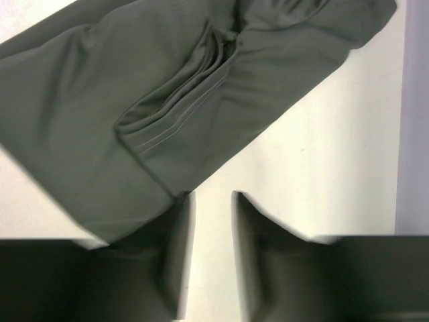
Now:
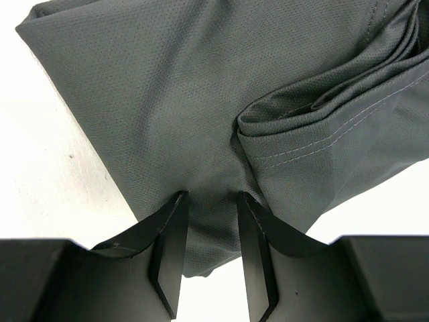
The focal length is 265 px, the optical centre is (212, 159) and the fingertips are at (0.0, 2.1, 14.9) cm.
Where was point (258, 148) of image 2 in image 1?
[133, 143]
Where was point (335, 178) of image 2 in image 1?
[193, 150]
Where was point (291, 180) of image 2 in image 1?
[163, 157]
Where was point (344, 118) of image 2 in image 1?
[179, 111]
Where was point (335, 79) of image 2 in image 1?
[171, 87]
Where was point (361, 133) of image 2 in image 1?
[201, 118]
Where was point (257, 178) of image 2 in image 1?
[140, 161]
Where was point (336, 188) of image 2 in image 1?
[198, 157]
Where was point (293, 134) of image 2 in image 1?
[149, 128]
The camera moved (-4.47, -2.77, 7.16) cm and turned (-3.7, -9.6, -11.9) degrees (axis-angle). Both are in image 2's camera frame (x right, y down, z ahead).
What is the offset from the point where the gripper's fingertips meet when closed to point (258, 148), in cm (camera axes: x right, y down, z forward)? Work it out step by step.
Same point in image 1: (133, 143)
Lens distortion: small
Corrected for the turn = (133, 143) rotated by (3.7, 9.6, 11.9) degrees = (185, 116)
Shift in x = 185 − 258 = -73 px
Pixels from centre = 185 − 212 = -27 px
Depth = (focal length × move right − pixels from centre × move ahead) / shift = (265 × (-4.47) − (-27) × 7.16) / (-73) = (-1184.55 − (-193.32)) / (-73) = -991.23 / (-73) = 13.6 cm
Right of the camera = (x − centre x) × depth / focal length = (258 − 212) × 13.6 / 265 = 2.4 cm
Down from the camera = (y − centre y) × depth / focal length = (148 − 159) × 13.6 / 265 = -0.6 cm
Offset = (right, down, depth) − fingertips = (2.4, -0.6, 13.6) − (0.0, 2.1, 14.9) = (2.4, -2.7, -1.3) cm
Between the fingers? no
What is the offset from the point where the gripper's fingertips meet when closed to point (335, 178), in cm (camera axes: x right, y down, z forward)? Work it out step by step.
Same point in image 1: (193, 150)
Lens distortion: small
Corrected for the turn = (193, 150) rotated by (3.7, 9.6, 11.9) degrees = (241, 134)
Shift in x = 241 − 335 = -94 px
Pixels from centre = 241 − 212 = 29 px
Depth = (focal length × move right − pixels from centre × move ahead) / shift = (265 × (-4.47) − 29 × 7.16) / (-94) = (-1184.55 − 207.64) / (-94) = -1392.19 / (-94) = 14.8 cm
Right of the camera = (x − centre x) × depth / focal length = (335 − 212) × 14.8 / 265 = 6.9 cm
Down from the camera = (y − centre y) × depth / focal length = (178 − 159) × 14.8 / 265 = 1.1 cm
Offset = (right, down, depth) − fingertips = (6.9, 1.1, 14.8) − (0.0, 2.1, 14.9) = (6.9, -1.0, -0.1) cm
Between the fingers? no
